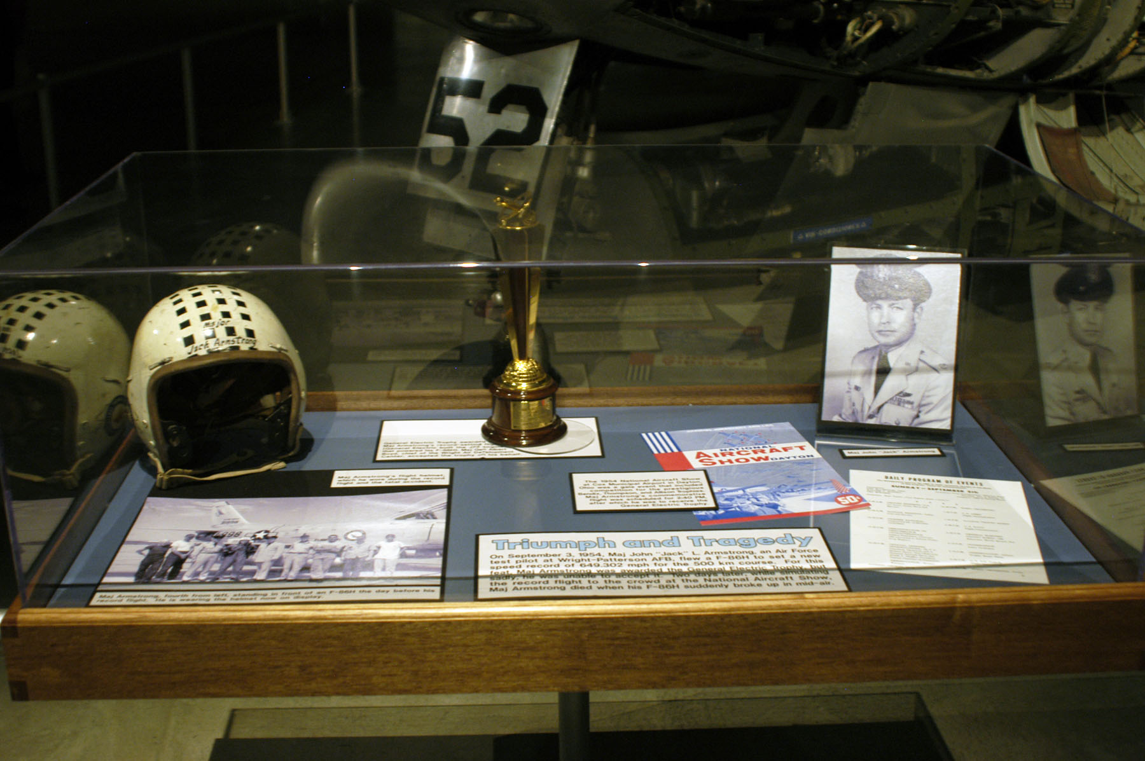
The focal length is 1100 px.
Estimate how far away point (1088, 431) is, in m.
1.478
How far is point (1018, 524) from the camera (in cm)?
136.7
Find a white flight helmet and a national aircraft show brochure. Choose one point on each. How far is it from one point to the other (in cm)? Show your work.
White flight helmet: pixel (214, 384), depth: about 157.5 cm
National aircraft show brochure: pixel (756, 473), depth: about 148.2 cm
Offset across the image: about 77.1 cm
Depth offset = 157.5 - 148.2 = 9.3 cm
Straight-line distance = sqrt(offset across the image^2 + depth offset^2) = sqrt(77.1^2 + 9.3^2) = 77.7 cm
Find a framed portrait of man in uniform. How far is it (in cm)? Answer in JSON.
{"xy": [891, 346], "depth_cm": 159.0}
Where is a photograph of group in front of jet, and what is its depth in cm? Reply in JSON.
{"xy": [284, 543], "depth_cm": 131.6}
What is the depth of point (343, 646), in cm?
121.1
